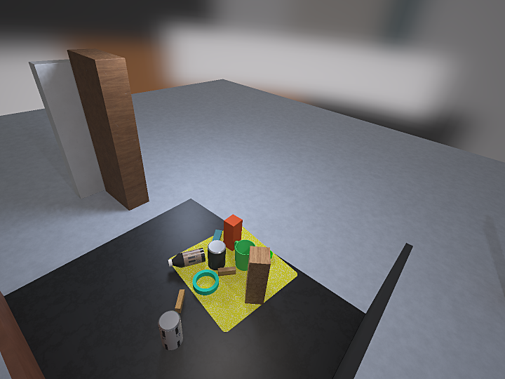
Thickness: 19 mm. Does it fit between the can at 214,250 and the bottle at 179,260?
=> no
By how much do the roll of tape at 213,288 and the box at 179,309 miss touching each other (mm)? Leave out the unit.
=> 36
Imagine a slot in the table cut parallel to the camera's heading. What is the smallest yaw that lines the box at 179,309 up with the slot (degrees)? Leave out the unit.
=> 3
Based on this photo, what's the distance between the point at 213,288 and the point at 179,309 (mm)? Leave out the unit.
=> 142
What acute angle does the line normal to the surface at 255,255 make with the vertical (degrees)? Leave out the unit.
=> 0
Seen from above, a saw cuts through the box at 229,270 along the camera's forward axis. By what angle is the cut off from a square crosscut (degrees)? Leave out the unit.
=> 11
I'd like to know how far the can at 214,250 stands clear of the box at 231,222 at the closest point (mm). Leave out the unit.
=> 61
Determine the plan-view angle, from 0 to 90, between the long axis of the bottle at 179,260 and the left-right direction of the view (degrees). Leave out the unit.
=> 23
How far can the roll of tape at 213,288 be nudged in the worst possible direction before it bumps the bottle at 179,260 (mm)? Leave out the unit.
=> 43
